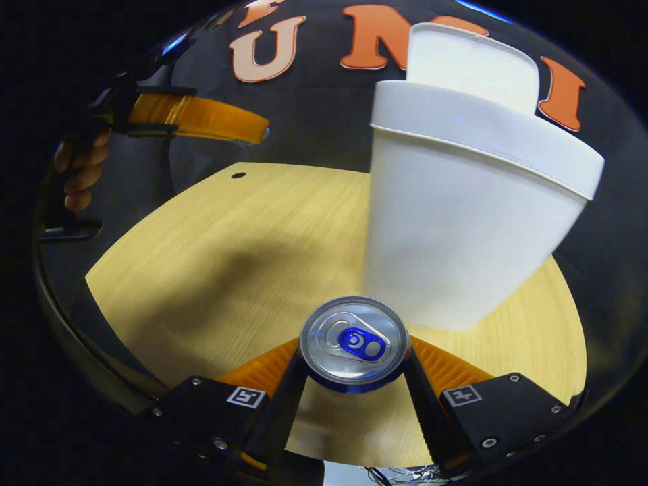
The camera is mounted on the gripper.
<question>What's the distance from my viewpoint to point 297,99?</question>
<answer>47.2 centimetres</answer>
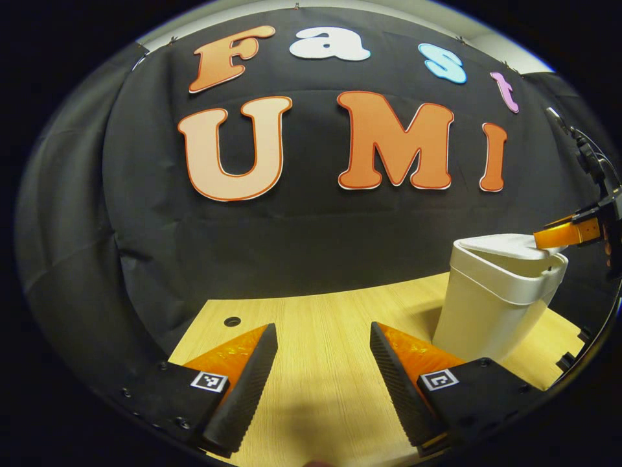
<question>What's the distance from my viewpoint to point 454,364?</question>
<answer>6.3 centimetres</answer>
